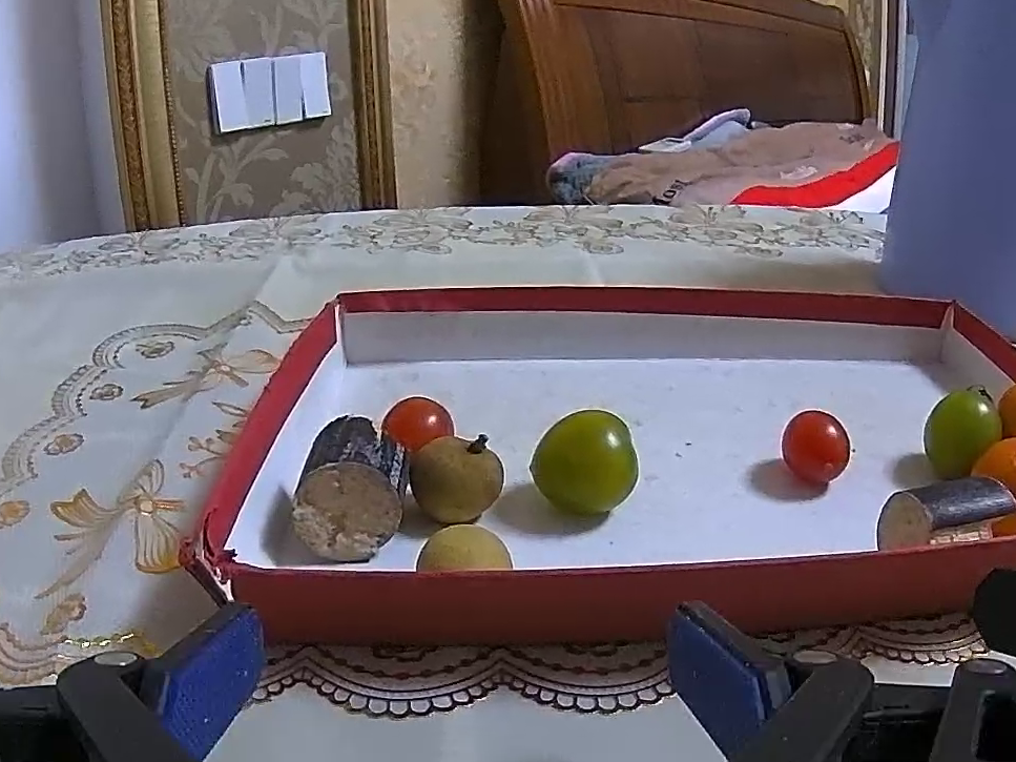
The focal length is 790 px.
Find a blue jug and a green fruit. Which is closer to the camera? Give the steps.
Blue jug: at (1001, 199), depth ≈ 37.6 cm
Green fruit: at (581, 459), depth ≈ 24.8 cm
Depths: 24.8 < 37.6
Closer to the camera: green fruit
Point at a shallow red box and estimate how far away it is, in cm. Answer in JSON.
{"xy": [704, 374], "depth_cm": 34.6}
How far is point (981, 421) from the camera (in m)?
0.249
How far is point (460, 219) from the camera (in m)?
0.617
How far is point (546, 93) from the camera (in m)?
1.168
